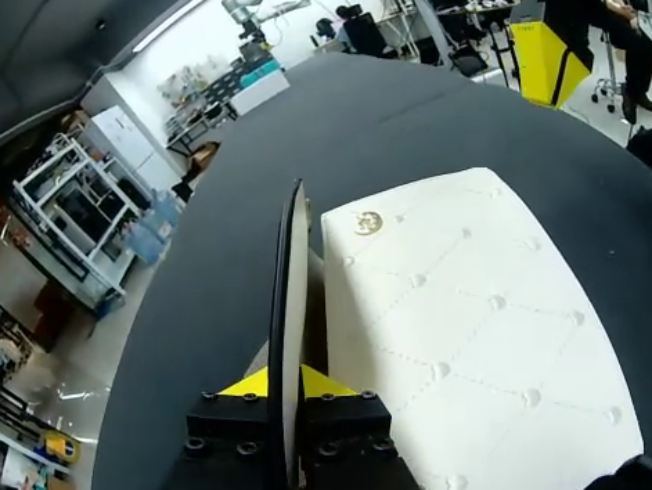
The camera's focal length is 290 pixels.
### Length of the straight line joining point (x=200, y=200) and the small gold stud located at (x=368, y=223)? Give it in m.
Roughly 0.596 metres

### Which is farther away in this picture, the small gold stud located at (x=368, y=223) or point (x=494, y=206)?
The small gold stud located at (x=368, y=223)

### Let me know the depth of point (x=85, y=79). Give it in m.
Roughly 3.715 metres

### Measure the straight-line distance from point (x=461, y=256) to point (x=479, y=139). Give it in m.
Roughly 0.241 metres

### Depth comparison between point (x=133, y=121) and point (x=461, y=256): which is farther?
Point (x=133, y=121)

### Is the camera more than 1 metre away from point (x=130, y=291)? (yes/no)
Yes

